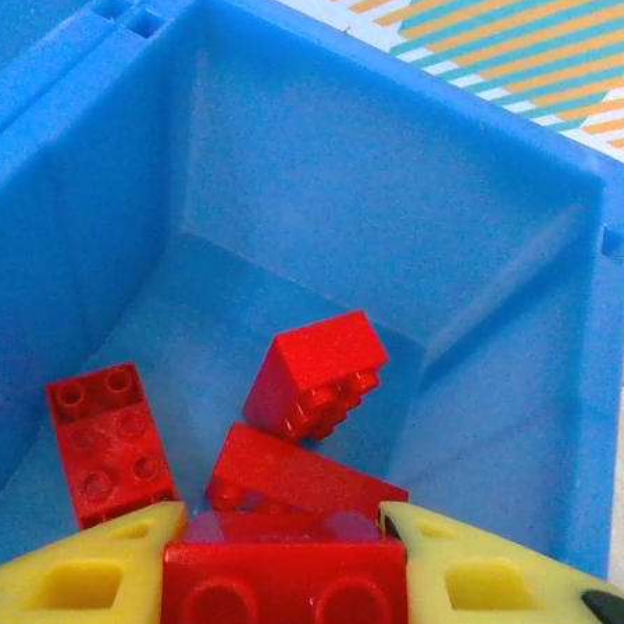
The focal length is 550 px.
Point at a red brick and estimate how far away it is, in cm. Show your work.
Position in the image: (282, 599)
Edge pixels: (163, 587), (405, 587)
Span in the image = 405 - 163 = 242 px
Actual span ≈ 3.1 cm
Distance = focal length * actual span / span in the image = 550 * 3.1 / 242 = 7.0 cm
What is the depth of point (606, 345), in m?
0.14
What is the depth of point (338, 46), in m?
0.16
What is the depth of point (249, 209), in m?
0.22
